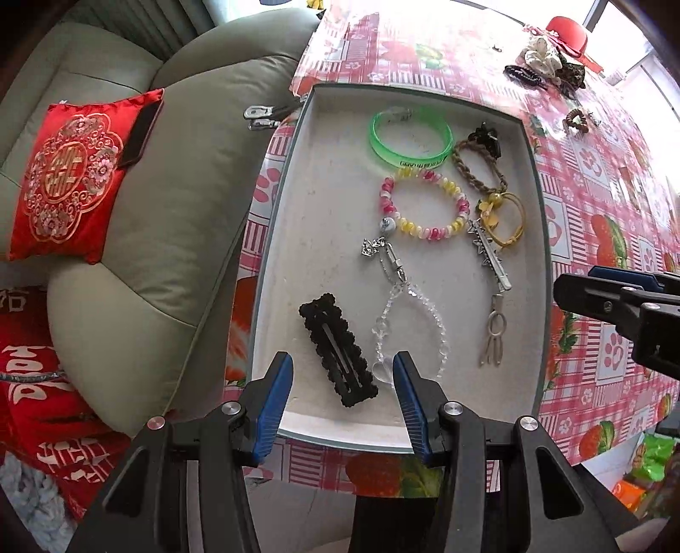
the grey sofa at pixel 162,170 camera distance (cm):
33.6
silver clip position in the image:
489,255
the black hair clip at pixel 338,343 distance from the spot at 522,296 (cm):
15.6
